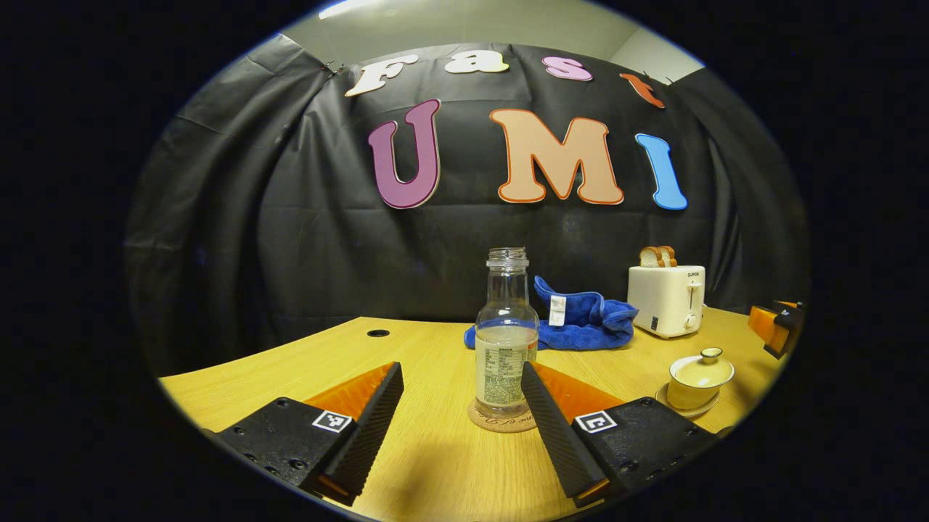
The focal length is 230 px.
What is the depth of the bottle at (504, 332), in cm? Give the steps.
Actual span ≈ 5.2 cm
Endpoints: (475, 332), (538, 332)
Span in pixels = 538 - 475 = 63 px
Depth = focal length × actual span / span in pixels = 230 × 5.2 / 63 = 19.0 cm
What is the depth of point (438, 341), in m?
0.443
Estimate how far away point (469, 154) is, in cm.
51.7
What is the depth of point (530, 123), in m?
0.485
